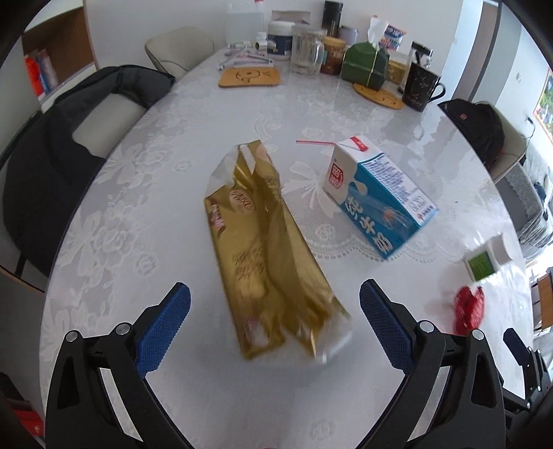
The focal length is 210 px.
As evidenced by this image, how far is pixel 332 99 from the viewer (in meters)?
0.358

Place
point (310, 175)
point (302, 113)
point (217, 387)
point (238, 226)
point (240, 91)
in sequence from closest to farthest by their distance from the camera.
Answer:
point (217, 387)
point (238, 226)
point (310, 175)
point (302, 113)
point (240, 91)

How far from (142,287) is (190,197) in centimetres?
10.7

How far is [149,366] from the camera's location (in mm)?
58

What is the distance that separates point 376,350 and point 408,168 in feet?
0.838

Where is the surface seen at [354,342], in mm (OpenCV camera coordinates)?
(66, 96, 149)

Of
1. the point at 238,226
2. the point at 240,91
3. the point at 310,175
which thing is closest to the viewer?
the point at 238,226

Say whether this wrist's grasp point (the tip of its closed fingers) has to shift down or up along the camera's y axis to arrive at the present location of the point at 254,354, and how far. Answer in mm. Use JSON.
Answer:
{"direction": "down", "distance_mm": 64}

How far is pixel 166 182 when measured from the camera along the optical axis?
0.228m

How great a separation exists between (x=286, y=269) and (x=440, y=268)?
197 millimetres

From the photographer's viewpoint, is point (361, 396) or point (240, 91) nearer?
point (361, 396)

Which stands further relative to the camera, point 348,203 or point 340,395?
point 348,203

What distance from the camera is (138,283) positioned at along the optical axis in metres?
0.165

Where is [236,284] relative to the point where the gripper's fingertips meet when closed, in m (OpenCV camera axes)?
(-0.030, 0.011, 0.033)

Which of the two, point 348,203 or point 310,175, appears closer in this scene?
point 348,203

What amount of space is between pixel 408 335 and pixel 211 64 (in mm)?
714

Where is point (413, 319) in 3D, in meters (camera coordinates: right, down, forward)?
(0.059, 0.039, 0.069)

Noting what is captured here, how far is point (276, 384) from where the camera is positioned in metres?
0.131

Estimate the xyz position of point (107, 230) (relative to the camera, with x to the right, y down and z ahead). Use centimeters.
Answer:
(-19.3, 0.4, 19.1)

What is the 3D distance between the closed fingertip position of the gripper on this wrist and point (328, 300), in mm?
36

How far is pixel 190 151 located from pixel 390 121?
0.365 m

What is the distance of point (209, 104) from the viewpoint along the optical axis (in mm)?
330

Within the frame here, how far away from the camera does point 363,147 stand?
0.580ft

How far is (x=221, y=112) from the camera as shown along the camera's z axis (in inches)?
12.27

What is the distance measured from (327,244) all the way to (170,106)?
383 millimetres

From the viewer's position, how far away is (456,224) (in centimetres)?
21.8

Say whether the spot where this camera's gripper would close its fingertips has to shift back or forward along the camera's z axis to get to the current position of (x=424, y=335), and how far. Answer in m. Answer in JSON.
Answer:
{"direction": "back", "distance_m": 0.072}
